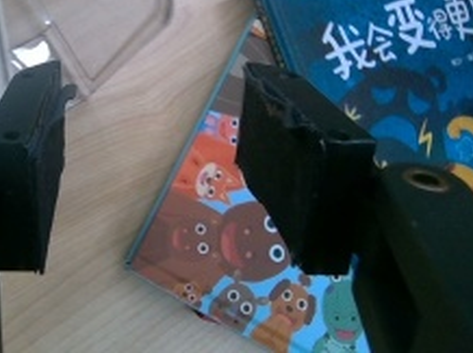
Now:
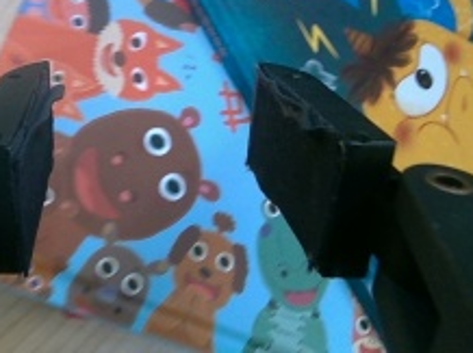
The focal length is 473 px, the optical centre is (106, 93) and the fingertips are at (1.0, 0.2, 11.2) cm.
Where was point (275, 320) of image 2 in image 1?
[327, 345]
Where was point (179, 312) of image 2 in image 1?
[270, 329]
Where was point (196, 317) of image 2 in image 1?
[280, 334]
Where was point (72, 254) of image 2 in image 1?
[215, 285]
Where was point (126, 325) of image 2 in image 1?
[240, 332]
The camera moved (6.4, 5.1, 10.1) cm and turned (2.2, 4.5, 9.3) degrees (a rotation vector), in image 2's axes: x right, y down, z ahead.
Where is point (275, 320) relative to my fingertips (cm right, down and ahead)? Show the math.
In image 1: (327, 345)
Lens distortion: too large to triangulate
Depth ≈ 15.5 cm
Right of the camera = (x - centre x) · depth / focal length = (275 - 106) · 15.5 / 473 = 5.5 cm
Down from the camera = (y - centre y) · depth / focal length = (320 - 93) · 15.5 / 473 = 7.4 cm
From the fingertips = (right, down, depth) - fingertips = (5.5, 7.4, 15.5) - (1.0, 0.2, 11.2) = (4.5, 7.2, 4.3) cm
Between the fingers? no
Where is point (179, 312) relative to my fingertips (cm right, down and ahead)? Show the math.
In image 1: (270, 329)
Lens distortion: small
With the camera's turn undone = (270, 329) rotated by (-2.2, -4.5, -9.3) degrees = (269, 319)
Parallax in x = 269 - 179 = 90 px
Pixels from centre = 269 - 106 = 163 px
Depth = (focal length · move right - pixels from centre · move ahead) / parallax = (473 · 6.4 - 163 · 10.1) / 90 = (3027.2 - 1646.3) / 90 = 1380.9 / 90 = 15.3 cm
Right of the camera = (x - centre x) · depth / focal length = (179 - 106) · 15.3 / 473 = 2.4 cm
Down from the camera = (y - centre y) · depth / focal length = (312 - 93) · 15.3 / 473 = 7.1 cm
From the fingertips = (right, down, depth) - fingertips = (2.4, 7.1, 15.3) - (1.0, 0.2, 11.2) = (1.4, 6.9, 4.1) cm
Between the fingers? no
